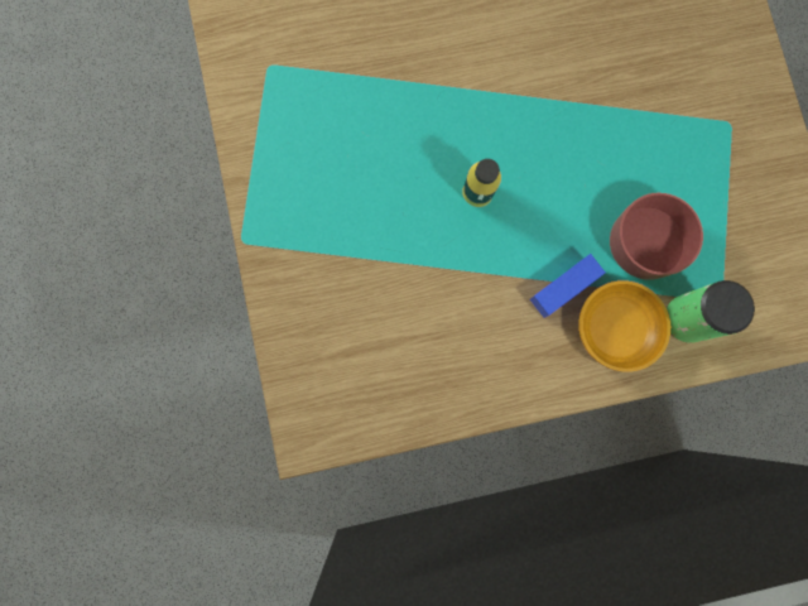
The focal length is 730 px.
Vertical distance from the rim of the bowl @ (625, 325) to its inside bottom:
3 centimeters
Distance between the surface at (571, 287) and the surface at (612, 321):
8 centimeters
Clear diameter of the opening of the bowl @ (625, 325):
11 centimeters
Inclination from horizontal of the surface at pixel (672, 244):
0°
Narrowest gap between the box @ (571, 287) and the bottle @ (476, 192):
14 centimeters
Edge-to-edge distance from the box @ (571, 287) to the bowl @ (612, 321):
1 centimeter
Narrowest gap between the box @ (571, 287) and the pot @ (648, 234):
3 centimeters
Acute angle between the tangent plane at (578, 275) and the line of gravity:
90°
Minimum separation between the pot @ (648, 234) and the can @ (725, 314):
3 centimeters
